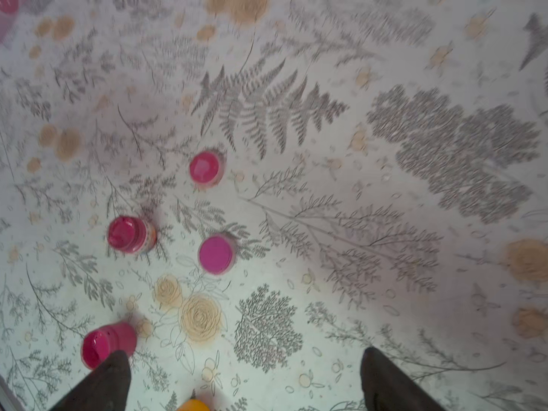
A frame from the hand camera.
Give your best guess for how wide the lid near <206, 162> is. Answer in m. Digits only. 0.030
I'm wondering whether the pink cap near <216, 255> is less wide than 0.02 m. nope
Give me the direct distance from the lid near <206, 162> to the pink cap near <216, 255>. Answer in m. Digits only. 0.084
